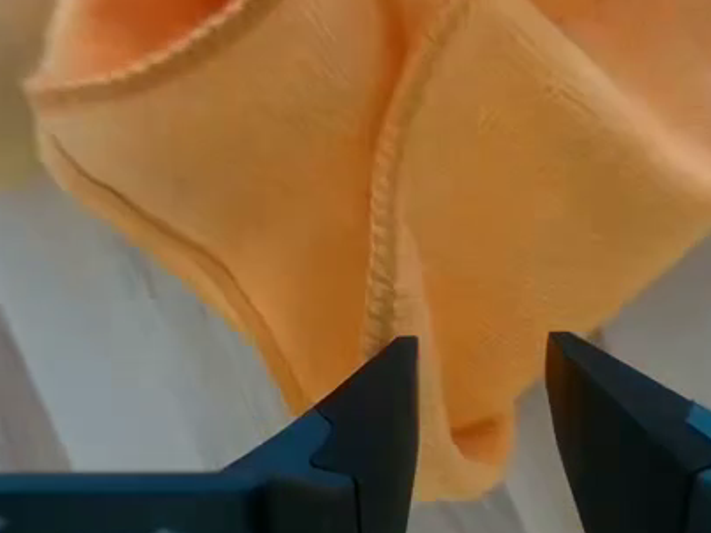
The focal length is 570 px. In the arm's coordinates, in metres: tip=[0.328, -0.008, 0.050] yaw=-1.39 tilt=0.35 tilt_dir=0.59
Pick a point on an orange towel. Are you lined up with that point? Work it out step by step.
Orange towel: at (419, 133)
Going straight down, the gripper lands at: (485, 339)
Gap right in the image ≈ -0.013 m
Gap up in the image ≈ 0.045 m
Image right, in the arm's axes = (cos(yaw), sin(yaw)) = (cos(-1.39), sin(-1.39)) = (0.180, -0.984)
Image up, in the arm's axes = (-sin(yaw), cos(yaw)) = (0.984, 0.180)
Move = gap right × image right + gap up × image up = -0.013 × (0.180, -0.984) + 0.045 × (0.984, 0.180) = (0.042, 0.021) m
New position = tip + move = (0.328, -0.008) + (0.042, 0.021) = (0.370, 0.013) m
Length of the move = √(0.042² + 0.021²) = 0.047 m
Lined up (within 0.02 m)? 0.047 ≥ 0.02, so no
